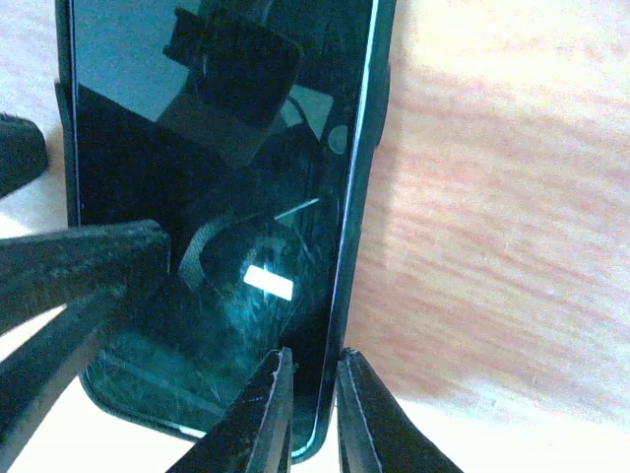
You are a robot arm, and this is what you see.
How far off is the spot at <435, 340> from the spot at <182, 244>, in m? 0.064
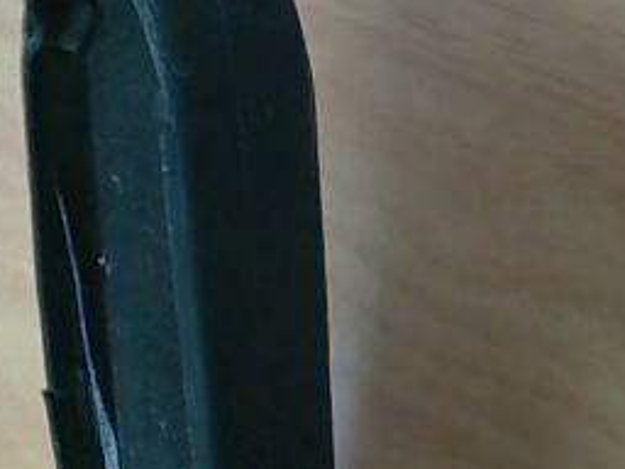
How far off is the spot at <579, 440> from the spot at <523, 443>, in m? 0.009
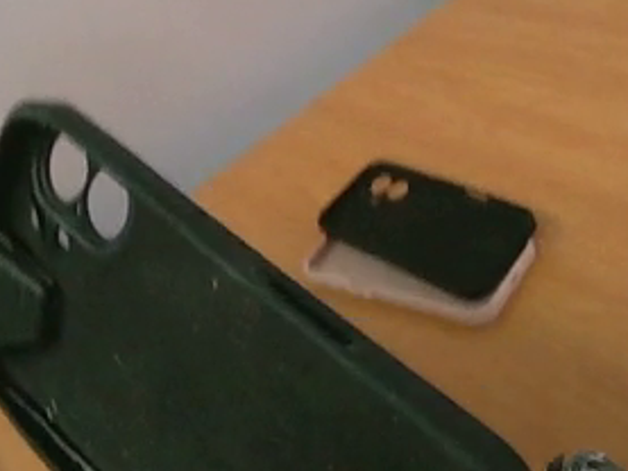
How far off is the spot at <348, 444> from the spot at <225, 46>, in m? 0.725
